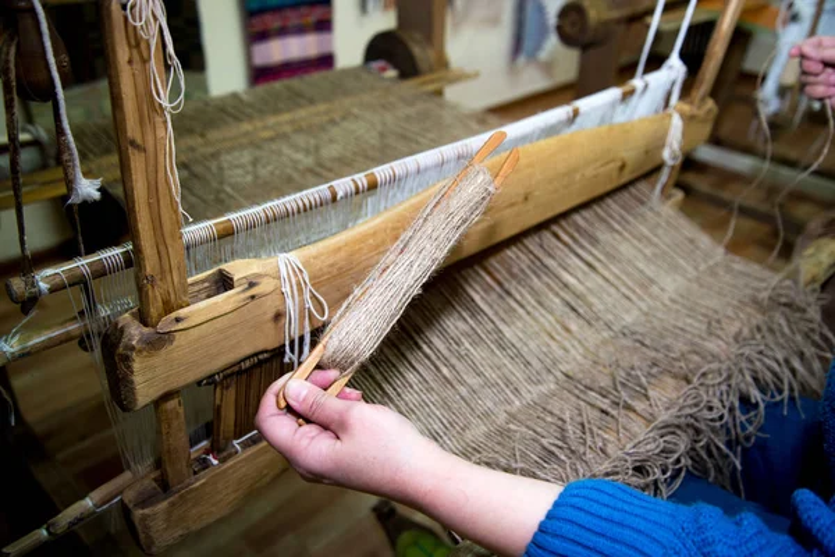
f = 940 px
Operator: To pick up the hanging white cord at <294, 308>, how wide is it across? (in mm) No need to be exact.
Robot: The hanging white cord at <294, 308>: about 47 millimeters.
Operator: Need to know how long the hanging white cord at <294, 308> is before moving on. (in mm) No need to be exact.
Robot: My estimate is 129 millimeters.
